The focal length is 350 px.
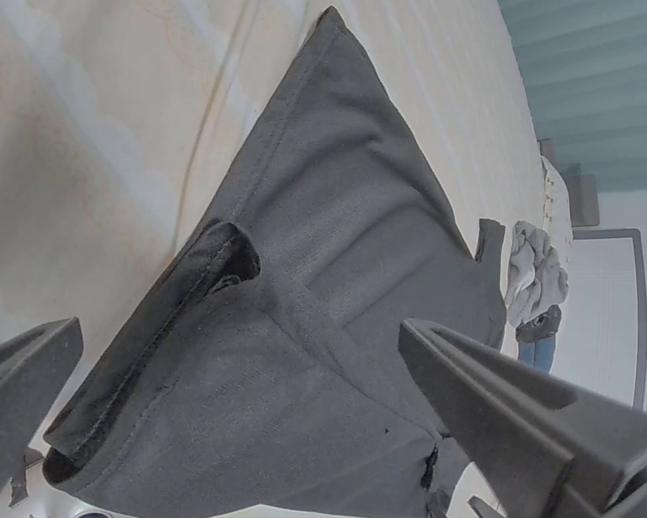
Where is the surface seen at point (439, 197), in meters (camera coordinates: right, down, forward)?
(0.109, -0.053, 0.320)

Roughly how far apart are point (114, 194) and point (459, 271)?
373 mm

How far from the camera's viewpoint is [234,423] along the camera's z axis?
0.548 feet

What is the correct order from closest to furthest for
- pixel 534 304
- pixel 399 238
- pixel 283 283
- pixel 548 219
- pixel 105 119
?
pixel 105 119 → pixel 283 283 → pixel 399 238 → pixel 534 304 → pixel 548 219

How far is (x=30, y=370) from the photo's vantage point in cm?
6.2

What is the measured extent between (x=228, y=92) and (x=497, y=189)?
0.61 metres

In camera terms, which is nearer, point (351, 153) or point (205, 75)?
point (205, 75)

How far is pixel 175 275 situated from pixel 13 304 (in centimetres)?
6.2

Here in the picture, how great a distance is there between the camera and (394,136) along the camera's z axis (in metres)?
0.25

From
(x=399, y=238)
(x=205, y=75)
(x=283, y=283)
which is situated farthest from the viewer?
(x=399, y=238)

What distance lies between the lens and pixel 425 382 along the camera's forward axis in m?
0.10

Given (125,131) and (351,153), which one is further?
(351,153)

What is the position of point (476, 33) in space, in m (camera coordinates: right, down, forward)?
(0.331, -0.417, 0.585)

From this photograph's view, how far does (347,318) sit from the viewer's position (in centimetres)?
23.5

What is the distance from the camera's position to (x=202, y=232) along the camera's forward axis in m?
0.14

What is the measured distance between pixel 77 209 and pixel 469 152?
1.626 feet

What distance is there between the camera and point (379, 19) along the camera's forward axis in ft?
0.89

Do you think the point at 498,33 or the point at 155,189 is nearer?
the point at 155,189

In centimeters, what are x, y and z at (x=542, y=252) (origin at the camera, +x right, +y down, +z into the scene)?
(50.3, 1.0, 76.9)

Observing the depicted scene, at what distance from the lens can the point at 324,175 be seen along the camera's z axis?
200mm

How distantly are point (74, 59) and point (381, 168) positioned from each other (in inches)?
7.90

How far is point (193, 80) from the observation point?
13.7 centimetres

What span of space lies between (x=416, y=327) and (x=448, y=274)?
0.939 ft
